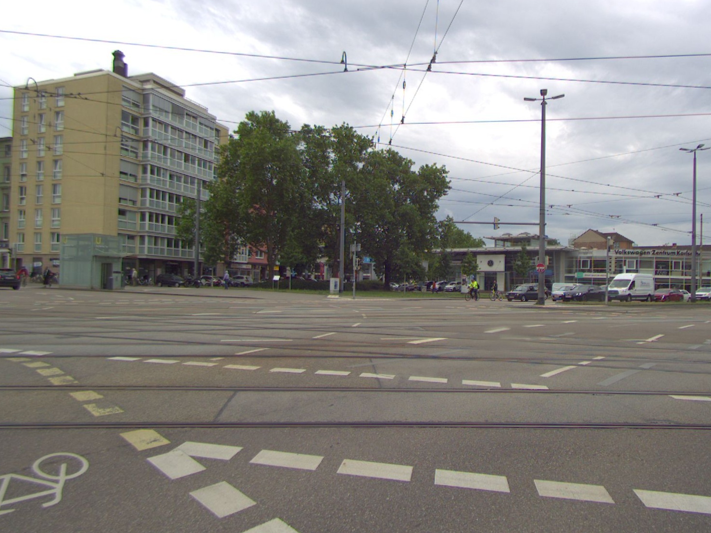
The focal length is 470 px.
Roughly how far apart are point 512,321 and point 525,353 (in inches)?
272

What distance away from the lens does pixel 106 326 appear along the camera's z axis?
460 inches

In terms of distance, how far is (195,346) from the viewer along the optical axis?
8.63 metres

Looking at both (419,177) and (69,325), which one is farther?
(419,177)

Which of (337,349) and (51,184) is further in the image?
(51,184)

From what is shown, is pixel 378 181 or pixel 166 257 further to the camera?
pixel 166 257

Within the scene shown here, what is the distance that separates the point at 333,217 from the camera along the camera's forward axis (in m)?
54.1

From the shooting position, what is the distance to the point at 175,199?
5627 cm

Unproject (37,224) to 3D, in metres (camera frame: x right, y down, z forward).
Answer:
(-37.03, -4.72, 57.54)

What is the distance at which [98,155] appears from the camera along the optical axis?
54.0 metres

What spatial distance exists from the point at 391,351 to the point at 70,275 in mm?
37891

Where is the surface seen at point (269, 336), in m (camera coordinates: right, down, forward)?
(-1.84, 1.45, 10.30)

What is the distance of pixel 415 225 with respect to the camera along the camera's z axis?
59284 mm

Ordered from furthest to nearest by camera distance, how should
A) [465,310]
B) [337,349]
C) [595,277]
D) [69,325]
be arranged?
[595,277], [465,310], [69,325], [337,349]

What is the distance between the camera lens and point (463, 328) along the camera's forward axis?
1320 centimetres

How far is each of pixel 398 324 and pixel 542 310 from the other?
11696 mm

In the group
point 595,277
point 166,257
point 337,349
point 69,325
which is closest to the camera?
point 337,349

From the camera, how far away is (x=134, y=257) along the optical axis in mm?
57757

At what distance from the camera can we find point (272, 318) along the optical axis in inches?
580

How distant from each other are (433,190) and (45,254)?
4903 centimetres

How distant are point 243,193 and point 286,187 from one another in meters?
5.57

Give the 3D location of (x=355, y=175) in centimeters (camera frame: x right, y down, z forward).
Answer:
(3, -1009, 5470)

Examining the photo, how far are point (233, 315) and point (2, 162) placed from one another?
61.2 m
